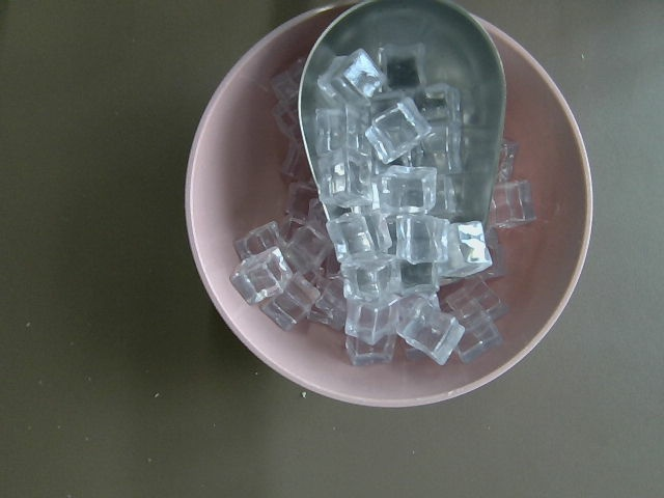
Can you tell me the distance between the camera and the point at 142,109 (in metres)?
0.328

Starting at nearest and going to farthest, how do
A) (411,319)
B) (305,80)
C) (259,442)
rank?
(305,80), (411,319), (259,442)

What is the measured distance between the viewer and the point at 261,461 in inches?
12.80

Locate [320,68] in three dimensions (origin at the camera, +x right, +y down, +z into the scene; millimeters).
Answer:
(-6, -87, 233)

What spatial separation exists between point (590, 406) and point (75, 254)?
37.0 centimetres

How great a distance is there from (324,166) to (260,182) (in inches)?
2.92

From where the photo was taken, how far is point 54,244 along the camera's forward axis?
0.323 m

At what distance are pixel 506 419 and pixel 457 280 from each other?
0.395 ft

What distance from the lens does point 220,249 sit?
258 millimetres

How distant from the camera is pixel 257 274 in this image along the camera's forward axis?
261 millimetres

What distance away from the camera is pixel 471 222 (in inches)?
9.50

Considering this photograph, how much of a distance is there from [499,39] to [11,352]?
0.353 metres

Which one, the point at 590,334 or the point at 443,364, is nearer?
the point at 443,364

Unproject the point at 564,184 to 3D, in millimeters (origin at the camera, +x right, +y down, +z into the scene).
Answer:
(122, -33, 253)

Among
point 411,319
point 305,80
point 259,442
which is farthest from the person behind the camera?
point 259,442

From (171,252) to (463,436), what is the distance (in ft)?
0.775

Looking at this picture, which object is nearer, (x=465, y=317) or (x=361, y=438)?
(x=465, y=317)

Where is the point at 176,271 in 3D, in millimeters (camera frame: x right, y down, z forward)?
(-106, 16, 326)

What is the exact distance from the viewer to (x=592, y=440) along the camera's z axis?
33.4cm

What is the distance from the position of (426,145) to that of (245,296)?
0.124m

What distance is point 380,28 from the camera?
0.754 ft

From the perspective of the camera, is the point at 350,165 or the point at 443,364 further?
the point at 443,364

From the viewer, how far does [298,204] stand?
30.0cm
